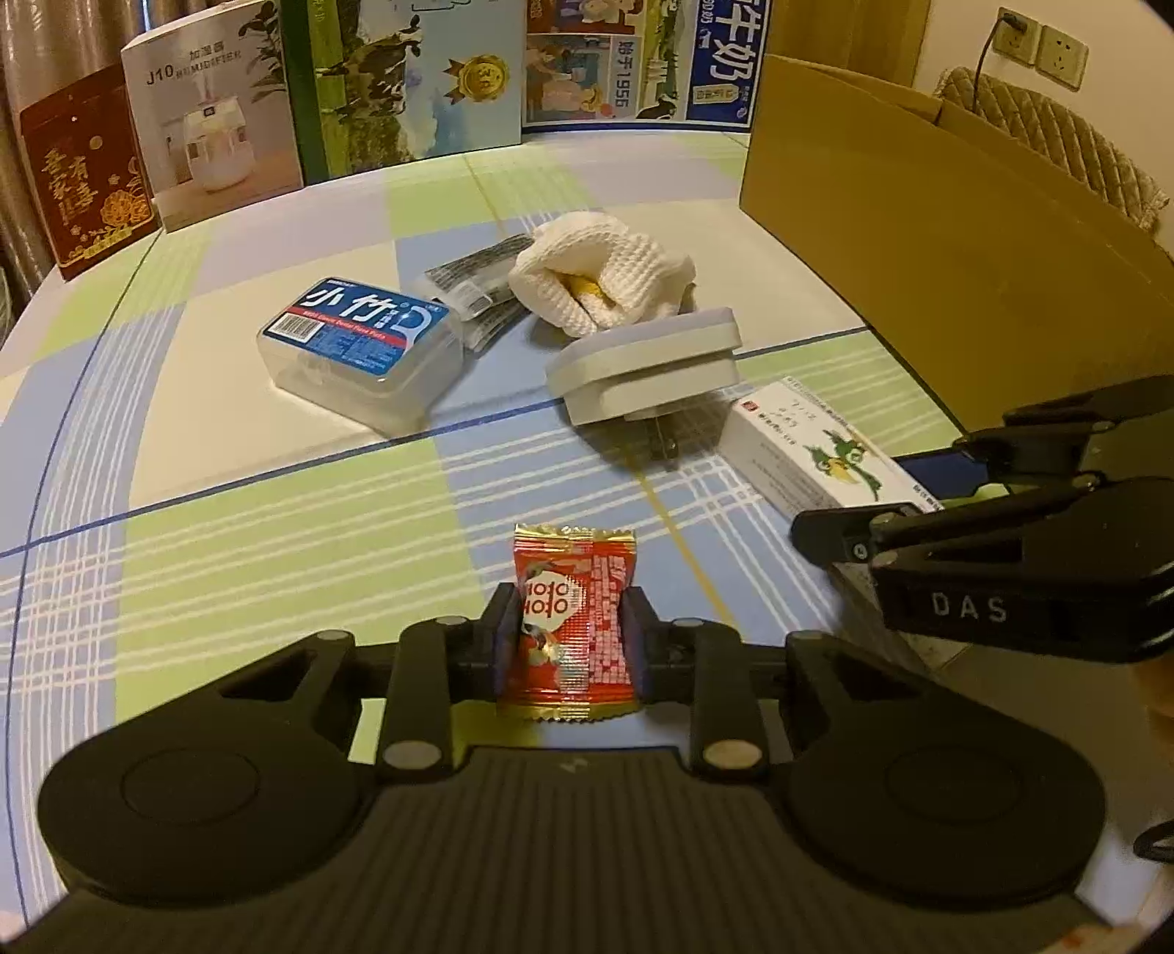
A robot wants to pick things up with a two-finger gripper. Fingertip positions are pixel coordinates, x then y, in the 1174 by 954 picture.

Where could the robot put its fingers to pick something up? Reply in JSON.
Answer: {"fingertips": [[519, 381], [755, 403]]}

